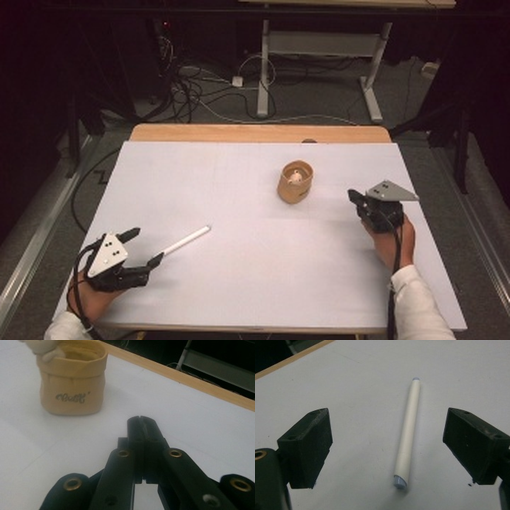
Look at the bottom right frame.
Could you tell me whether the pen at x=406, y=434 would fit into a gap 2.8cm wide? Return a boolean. True
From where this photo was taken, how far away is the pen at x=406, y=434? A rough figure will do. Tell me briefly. Seen from the camera, the pen at x=406, y=434 lies at a depth of 17cm.
